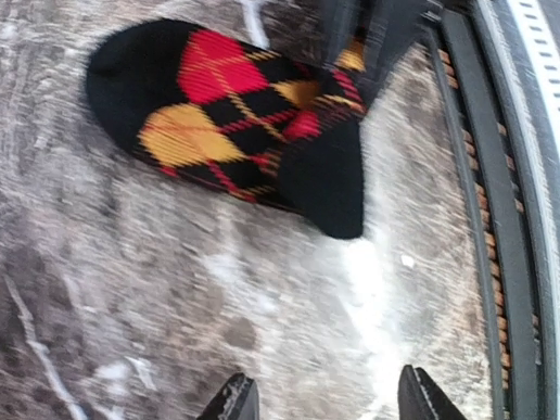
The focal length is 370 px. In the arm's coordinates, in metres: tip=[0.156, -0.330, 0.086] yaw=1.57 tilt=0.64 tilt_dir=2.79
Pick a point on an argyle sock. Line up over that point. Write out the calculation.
Argyle sock: pixel (232, 117)
Going straight down, the gripper lands at: (289, 335)
Error right in the image ≈ -0.028 m
Error up in the image ≈ 0.099 m
Image right, in the arm's axes = (cos(yaw), sin(yaw)) = (cos(1.57), sin(1.57)) = (0.001, 1.000)
Image up, in the arm's axes = (-sin(yaw), cos(yaw)) = (-1.000, 0.001)
Move = error right × image right + error up × image up = -0.028 × (0.001, 1.000) + 0.099 × (-1.000, 0.001) = (-0.099, -0.028) m
Goal = tip + move = (0.156, -0.330) + (-0.099, -0.028) = (0.057, -0.358) m
Length of the move = √((-0.099)² + (-0.028)²) = 0.103 m
Lined up to begin with (within 0.02 m)? 0.103 ≥ 0.02, so no
